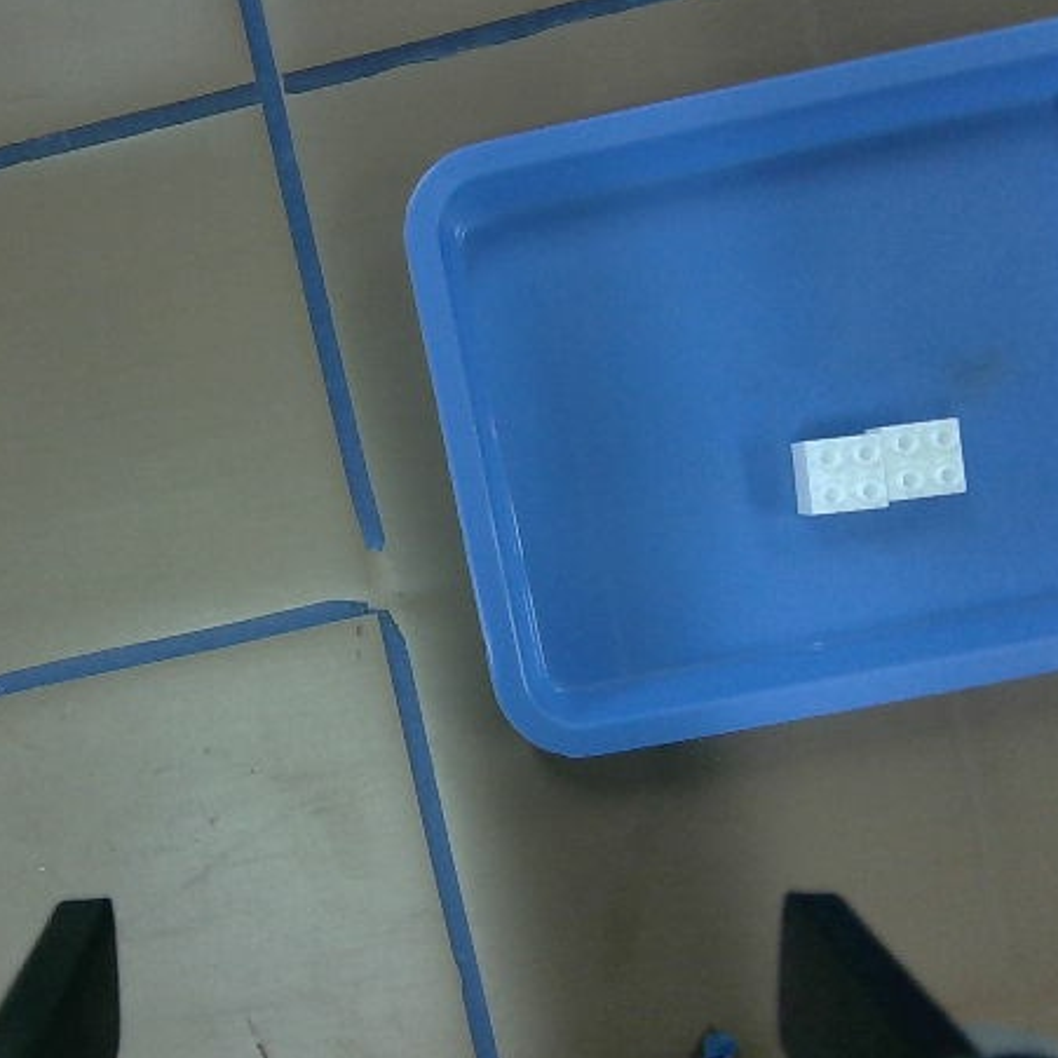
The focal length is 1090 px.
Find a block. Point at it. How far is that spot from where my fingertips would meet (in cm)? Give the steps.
Where the fingertips would meet: at (453, 907), depth ≈ 16.0 cm
Block: at (841, 472), depth ≈ 46.4 cm
Forward = object depth − fingertip depth = 46.4 − 16.0 = 30.4 cm
Right of the fingertips ≈ 18.8 cm
Down from the fingertips ≈ -7.5 cm
Straight-line distance = √(forward² + right² + down²) = √(30.4² + 18.8² + (-7.5)²) = 36.5 cm
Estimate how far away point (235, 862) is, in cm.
50.6
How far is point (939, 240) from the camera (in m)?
0.48
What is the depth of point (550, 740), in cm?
46.4
